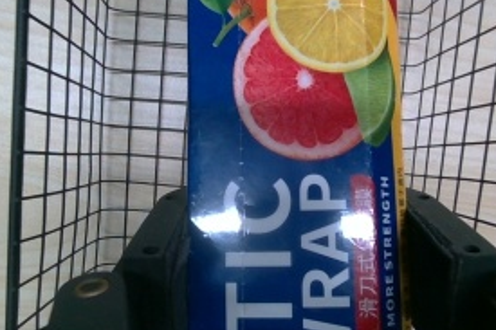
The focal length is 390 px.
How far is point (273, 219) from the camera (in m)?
0.082
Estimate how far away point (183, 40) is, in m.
0.179
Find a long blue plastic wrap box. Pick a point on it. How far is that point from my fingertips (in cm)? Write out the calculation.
Where the fingertips would meet: pixel (289, 217), depth: about 11.4 cm
Long blue plastic wrap box: pixel (293, 244), depth: about 8.1 cm
Forward = object depth - fingertip depth = 8.1 - 11.4 = -3.3 cm
Right of the fingertips: about -0.2 cm
Down from the fingertips: about 0.3 cm
Distance = sqrt(forward^2 + right^2 + down^2) = sqrt((-3.3)^2 + (-0.2)^2 + 0.3^2) = 3.3 cm
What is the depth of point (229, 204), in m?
0.082
